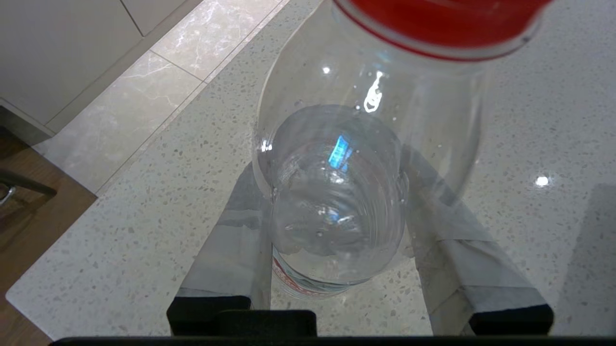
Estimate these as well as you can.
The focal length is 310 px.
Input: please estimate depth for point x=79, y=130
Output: approximately 123.4 cm
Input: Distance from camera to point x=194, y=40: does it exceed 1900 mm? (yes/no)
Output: no
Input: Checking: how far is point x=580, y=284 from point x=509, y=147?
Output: approximately 11.2 cm
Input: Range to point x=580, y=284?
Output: approximately 21.7 cm
